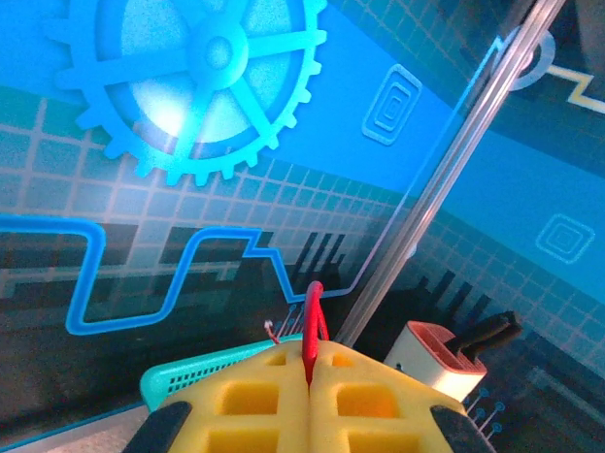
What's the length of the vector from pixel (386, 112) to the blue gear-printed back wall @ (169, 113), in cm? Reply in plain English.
It comes to 35.8 centimeters.
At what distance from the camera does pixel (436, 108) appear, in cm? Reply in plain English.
About 69.1 centimeters from the camera.
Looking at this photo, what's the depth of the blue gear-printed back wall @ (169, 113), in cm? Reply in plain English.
Somewhere near 36.9 centimeters.
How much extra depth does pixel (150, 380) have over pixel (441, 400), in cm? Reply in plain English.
About 40.0 centimeters further away.
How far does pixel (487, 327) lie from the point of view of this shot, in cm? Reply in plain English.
About 65.0 centimeters from the camera.
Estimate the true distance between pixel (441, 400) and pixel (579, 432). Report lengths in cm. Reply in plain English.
84.1 centimeters or so.
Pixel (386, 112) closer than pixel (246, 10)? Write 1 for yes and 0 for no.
0
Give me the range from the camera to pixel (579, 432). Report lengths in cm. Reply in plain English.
Pixel (579, 432) sits about 67.1 centimeters away.
